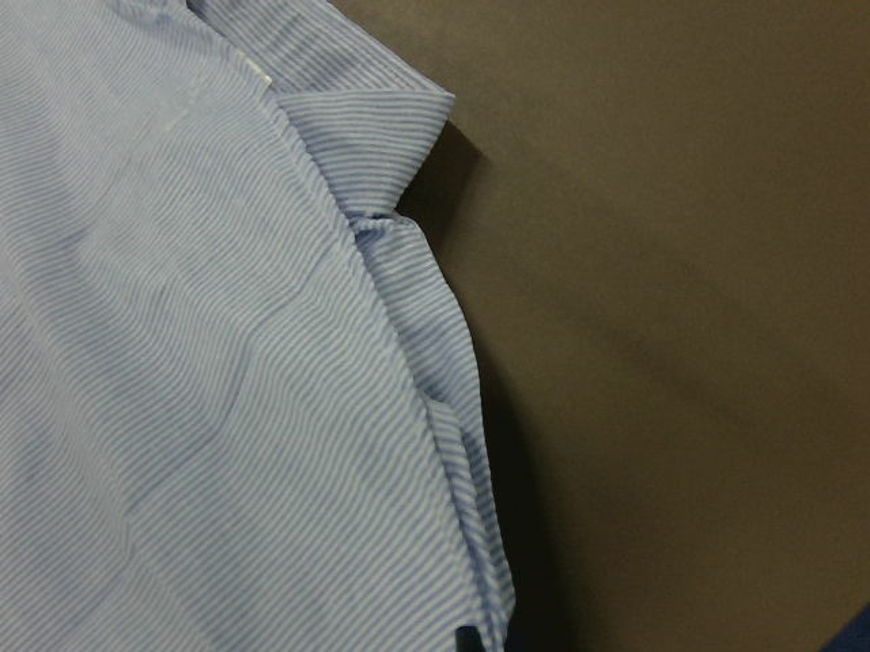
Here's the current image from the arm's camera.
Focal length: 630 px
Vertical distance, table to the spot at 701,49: 0.000 m
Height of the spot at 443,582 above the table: 0.038 m
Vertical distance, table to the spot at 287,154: 0.016 m
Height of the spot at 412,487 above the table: 0.034 m
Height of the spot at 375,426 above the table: 0.029 m
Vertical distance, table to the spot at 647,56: 0.000 m
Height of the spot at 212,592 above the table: 0.015 m
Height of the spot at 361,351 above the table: 0.024 m
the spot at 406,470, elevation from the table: 0.033 m
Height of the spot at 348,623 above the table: 0.025 m
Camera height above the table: 0.208 m
